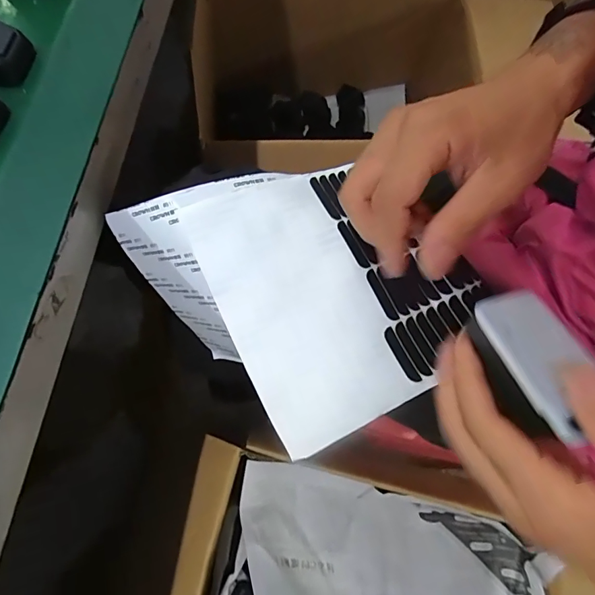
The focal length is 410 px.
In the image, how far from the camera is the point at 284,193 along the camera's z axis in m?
0.284

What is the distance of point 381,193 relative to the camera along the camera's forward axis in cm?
21.7

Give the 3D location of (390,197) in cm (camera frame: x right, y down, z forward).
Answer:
(4.7, -5.2, 21.4)

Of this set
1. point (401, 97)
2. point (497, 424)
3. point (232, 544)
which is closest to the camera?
point (497, 424)

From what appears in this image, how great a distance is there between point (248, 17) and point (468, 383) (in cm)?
91.8

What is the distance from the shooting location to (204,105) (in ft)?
3.040

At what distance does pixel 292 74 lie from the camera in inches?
40.73

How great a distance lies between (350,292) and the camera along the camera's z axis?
27.7 cm

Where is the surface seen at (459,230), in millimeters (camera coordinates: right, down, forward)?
(82, -36, 219)

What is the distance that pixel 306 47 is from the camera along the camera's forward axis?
3.289ft

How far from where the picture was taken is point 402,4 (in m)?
1.115

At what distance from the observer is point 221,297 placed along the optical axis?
25.0 centimetres

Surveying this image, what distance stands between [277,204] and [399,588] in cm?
48.7

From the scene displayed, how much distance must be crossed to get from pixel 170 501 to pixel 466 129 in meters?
0.744

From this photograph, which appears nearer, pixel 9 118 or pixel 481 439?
pixel 481 439

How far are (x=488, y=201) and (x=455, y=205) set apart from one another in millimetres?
15

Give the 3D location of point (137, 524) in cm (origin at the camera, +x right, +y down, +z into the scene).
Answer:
(-27.1, 37.8, 69.7)

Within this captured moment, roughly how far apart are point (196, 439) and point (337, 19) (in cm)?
104.7

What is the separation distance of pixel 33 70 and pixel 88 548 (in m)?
0.699

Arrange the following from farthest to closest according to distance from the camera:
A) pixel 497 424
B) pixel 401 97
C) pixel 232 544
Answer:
1. pixel 401 97
2. pixel 232 544
3. pixel 497 424

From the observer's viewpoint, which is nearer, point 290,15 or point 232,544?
point 232,544

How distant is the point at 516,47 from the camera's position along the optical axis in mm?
871
